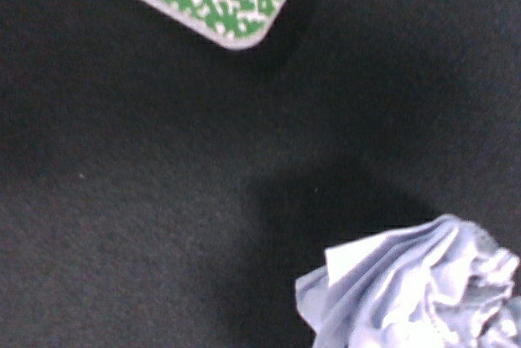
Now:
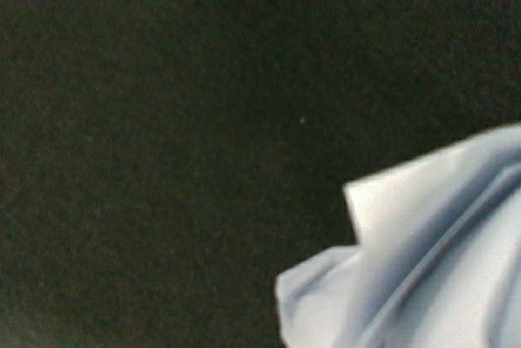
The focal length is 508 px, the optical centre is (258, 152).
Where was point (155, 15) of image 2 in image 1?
[237, 127]
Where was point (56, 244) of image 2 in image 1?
[175, 250]
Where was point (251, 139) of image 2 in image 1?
[286, 198]
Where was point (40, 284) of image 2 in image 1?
[165, 272]
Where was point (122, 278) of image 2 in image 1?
[210, 272]
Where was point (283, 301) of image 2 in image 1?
[298, 291]
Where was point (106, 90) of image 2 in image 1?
[207, 167]
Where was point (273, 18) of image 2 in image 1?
[302, 132]
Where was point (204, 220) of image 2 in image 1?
[257, 242]
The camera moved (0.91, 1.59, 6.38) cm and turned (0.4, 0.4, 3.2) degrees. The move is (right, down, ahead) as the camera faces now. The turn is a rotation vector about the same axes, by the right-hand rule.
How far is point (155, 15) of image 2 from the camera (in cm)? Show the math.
Same point in image 1: (237, 127)
Lens distortion: small
Corrected for the turn = (237, 127) rotated by (-0.4, -0.4, -3.2) degrees = (232, 132)
Disparity in y = 132 - 15 = 117 px
Pixels from centre = 132 - 152 = -20 px
Depth = (focal length · move down - pixels from centre · move ahead) / disparity = (508 · 1.59 - (-20) · 6.38) / 117 = (807.72 - (-127.6)) / 117 = 935.32 / 117 = 8.0 cm
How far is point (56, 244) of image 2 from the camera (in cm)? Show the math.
Same point in image 1: (175, 250)
Lens distortion: small
Corrected for the turn = (175, 250) rotated by (-0.4, -0.4, -3.2) degrees = (177, 258)
Disparity in x = 177 - 56 = 121 px
Pixels from centre = 177 - 258 = -81 px
Depth = (focal length · move right - pixels from centre · move ahead) / disparity = (508 · 0.91 - (-81) · 6.38) / 121 = (462.28 - (-516.78)) / 121 = 979.06 / 121 = 8.1 cm
